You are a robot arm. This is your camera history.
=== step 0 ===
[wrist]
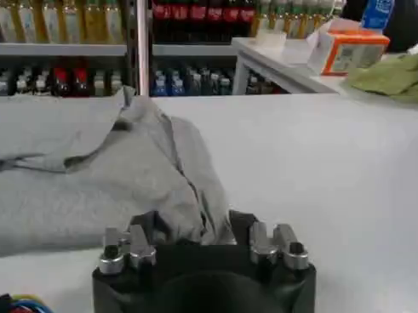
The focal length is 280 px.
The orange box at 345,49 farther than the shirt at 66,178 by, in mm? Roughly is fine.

about 419 mm

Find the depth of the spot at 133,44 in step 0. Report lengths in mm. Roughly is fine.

about 993 mm

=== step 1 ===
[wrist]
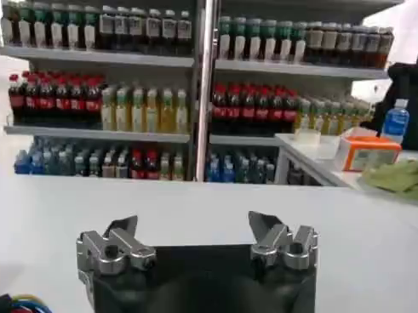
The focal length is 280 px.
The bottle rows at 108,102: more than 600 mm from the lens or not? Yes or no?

yes

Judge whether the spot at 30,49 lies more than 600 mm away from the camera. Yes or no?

yes

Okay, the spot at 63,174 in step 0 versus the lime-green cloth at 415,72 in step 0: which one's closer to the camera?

the spot at 63,174 in step 0

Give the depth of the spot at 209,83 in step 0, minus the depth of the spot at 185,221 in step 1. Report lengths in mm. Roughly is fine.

765 mm

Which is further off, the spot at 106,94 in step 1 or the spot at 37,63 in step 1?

the spot at 37,63 in step 1

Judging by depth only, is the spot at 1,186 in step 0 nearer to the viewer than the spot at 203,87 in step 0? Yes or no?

yes

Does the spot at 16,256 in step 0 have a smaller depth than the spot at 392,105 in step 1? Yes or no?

yes

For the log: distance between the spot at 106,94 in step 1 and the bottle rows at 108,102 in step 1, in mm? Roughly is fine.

about 36 mm

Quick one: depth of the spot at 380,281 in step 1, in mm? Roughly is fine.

about 402 mm

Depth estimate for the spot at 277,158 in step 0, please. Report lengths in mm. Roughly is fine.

about 331 mm

